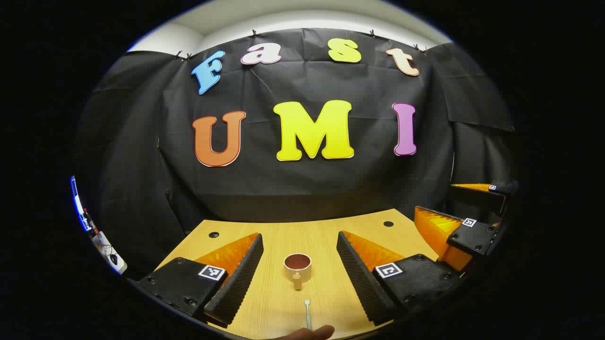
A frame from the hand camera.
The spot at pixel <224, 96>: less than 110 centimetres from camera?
yes
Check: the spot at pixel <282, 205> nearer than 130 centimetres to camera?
yes
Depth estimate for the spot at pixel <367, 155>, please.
66.0 centimetres
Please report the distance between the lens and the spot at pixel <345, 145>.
63.3 centimetres
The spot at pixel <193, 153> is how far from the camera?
61.4 centimetres
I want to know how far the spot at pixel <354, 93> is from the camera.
57.5 centimetres
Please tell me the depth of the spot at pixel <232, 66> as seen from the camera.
51.9 centimetres
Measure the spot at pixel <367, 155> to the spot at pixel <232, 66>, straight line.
85.1 centimetres
